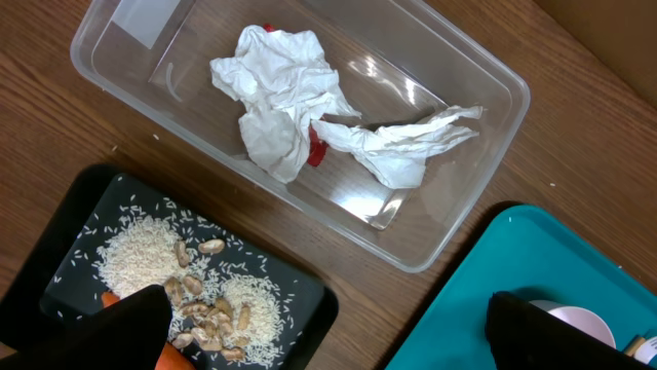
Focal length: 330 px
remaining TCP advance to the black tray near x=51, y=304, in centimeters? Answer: about 17.2cm
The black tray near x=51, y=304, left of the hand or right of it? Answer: left
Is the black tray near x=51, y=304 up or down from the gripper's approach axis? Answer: down
